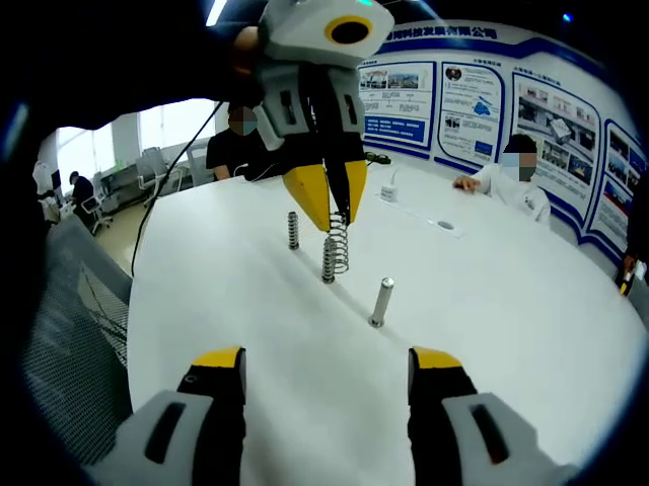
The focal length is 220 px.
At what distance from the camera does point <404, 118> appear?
Approx. 77.6 inches
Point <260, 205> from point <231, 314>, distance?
Approx. 12.9 inches
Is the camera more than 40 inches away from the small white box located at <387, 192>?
No
